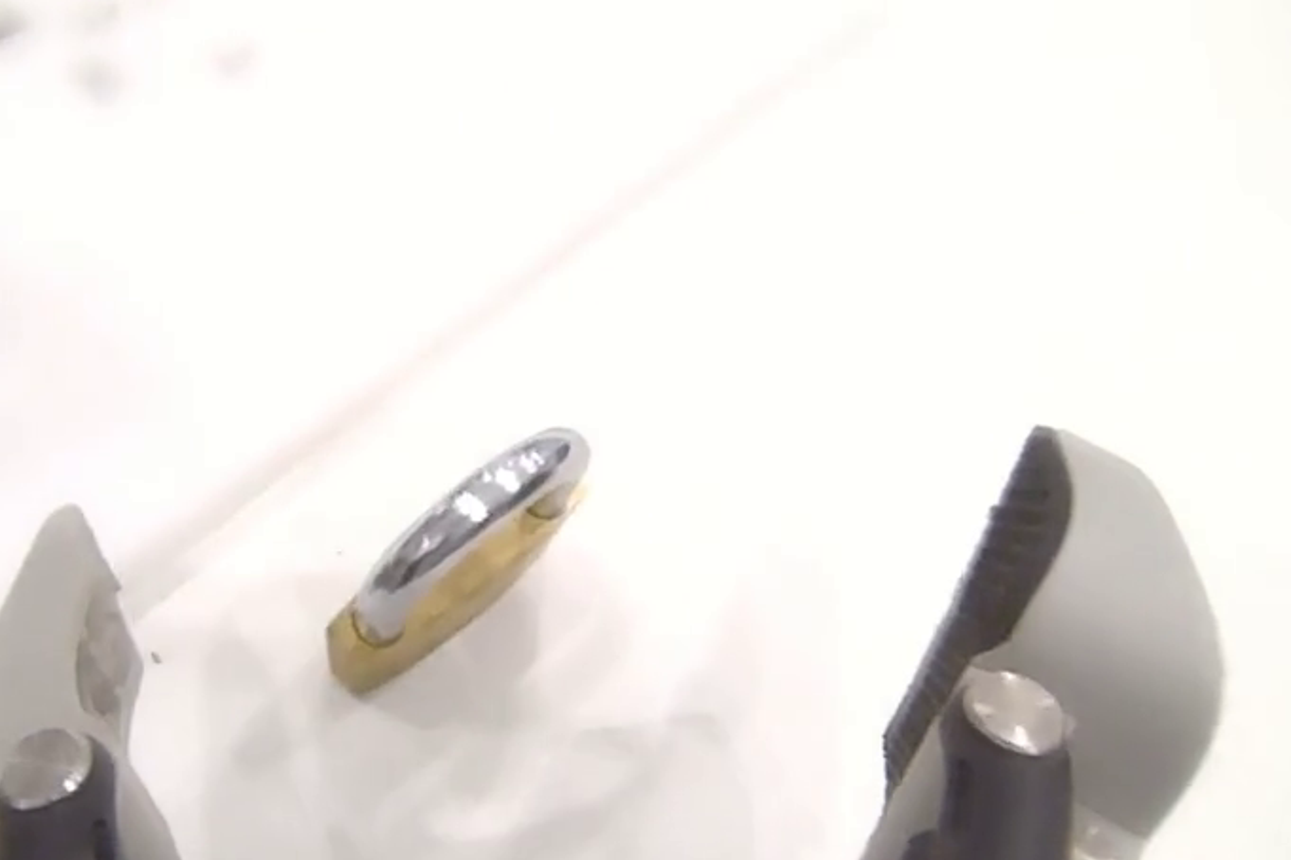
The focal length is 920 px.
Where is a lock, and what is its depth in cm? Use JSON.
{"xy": [465, 561], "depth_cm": 13.4}
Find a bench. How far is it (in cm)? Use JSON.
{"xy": [1064, 84], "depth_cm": 24.5}
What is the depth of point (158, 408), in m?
0.164
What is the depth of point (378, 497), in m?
0.167
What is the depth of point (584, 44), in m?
0.213
